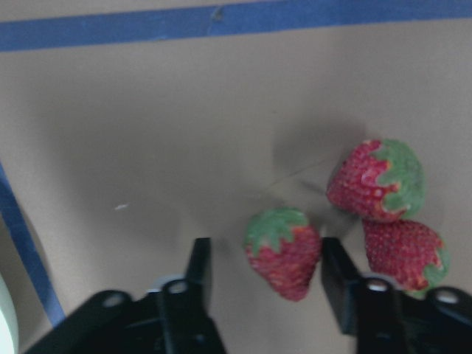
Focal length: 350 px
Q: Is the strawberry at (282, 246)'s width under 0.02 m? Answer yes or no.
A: No
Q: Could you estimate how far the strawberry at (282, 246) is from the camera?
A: About 13.2 cm
